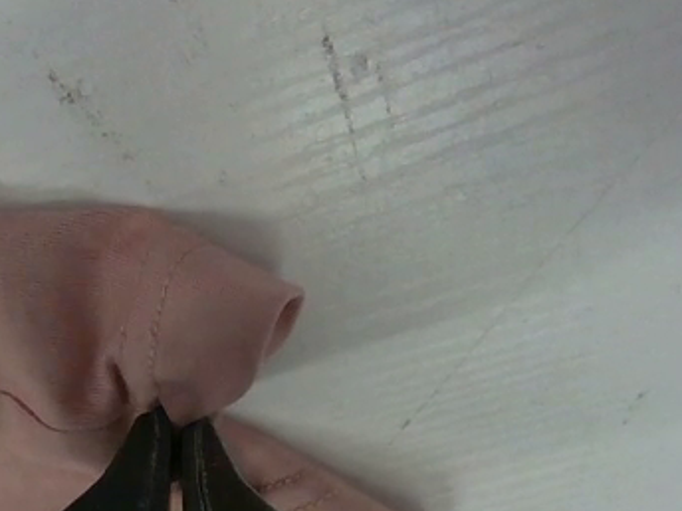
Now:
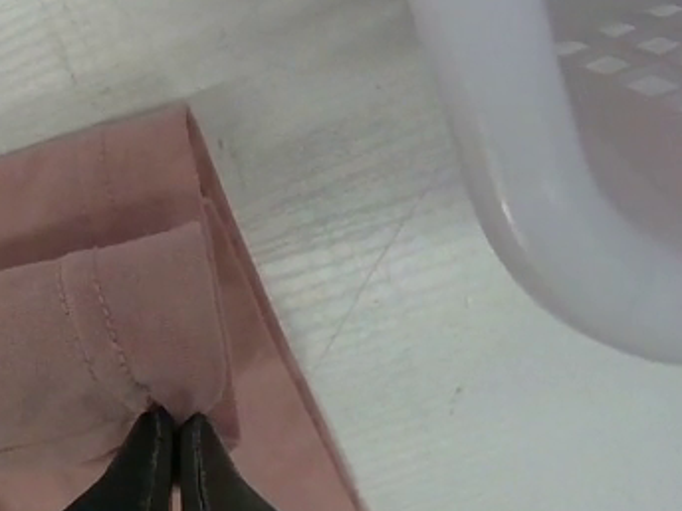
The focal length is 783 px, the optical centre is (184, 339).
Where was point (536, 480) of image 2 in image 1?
out of view
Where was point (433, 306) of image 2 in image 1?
[632, 291]
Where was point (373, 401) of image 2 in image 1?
[527, 406]
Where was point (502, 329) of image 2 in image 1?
out of view
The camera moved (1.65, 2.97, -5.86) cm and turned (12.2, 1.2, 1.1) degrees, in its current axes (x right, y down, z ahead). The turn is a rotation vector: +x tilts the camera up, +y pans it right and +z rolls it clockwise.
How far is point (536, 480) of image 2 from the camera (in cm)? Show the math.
Same point in image 1: out of view, so can't triangulate
Estimated depth ≈ 22.7 cm
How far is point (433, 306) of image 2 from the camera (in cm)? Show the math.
Same point in image 1: (632, 291)
Lens distortion: small
Corrected for the turn = (632, 291) rotated by (-12.2, -1.2, -1.1) degrees = (615, 450)
Shift in x = 615 - 433 = 182 px
Pixels from centre = 615 - 184 = 431 px
Depth = (focal length × move right - pixels from centre × move ahead) / shift = (783 × 1.65 - 431 × (-5.86)) / 182 = (1291.95 - (-2525.66)) / 182 = 3817.61 / 182 = 21.0 cm
